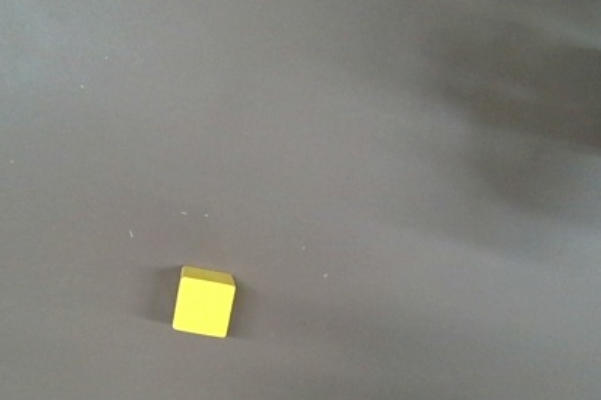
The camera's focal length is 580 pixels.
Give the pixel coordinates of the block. column 206, row 301
